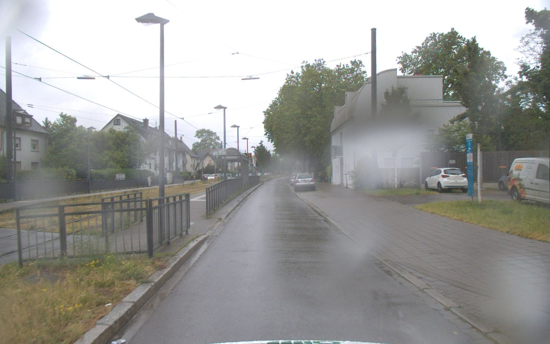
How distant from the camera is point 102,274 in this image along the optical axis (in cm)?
629

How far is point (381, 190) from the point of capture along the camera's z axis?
28.6 m

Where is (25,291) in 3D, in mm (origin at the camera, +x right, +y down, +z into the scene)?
(-2455, 1120, 4462)

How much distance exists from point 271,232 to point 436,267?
5324 millimetres

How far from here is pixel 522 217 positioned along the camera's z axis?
12437 mm

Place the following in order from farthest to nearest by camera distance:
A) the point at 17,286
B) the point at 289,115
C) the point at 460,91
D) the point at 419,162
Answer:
1. the point at 289,115
2. the point at 419,162
3. the point at 460,91
4. the point at 17,286

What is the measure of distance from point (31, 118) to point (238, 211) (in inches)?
2090

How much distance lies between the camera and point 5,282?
19.2 ft

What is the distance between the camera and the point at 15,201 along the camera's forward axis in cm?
2331

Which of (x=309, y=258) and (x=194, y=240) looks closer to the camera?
(x=309, y=258)

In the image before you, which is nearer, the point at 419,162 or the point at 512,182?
the point at 512,182

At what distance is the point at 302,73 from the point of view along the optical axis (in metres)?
63.2

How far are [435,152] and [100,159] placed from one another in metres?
43.7

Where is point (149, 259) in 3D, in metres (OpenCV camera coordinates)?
(-1.87, 1.23, 6.67)

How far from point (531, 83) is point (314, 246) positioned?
7.10 m

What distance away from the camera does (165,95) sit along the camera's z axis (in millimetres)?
9780

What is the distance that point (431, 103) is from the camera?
38034mm

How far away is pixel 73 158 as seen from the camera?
60.7 meters

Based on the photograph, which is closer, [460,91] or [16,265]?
[16,265]

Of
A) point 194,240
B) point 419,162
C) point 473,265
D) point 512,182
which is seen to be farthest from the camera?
point 419,162

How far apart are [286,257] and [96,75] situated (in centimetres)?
3026

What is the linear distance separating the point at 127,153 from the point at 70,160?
23.1ft

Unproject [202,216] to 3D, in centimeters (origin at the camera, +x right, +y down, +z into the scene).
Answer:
(-258, 151, 1556)
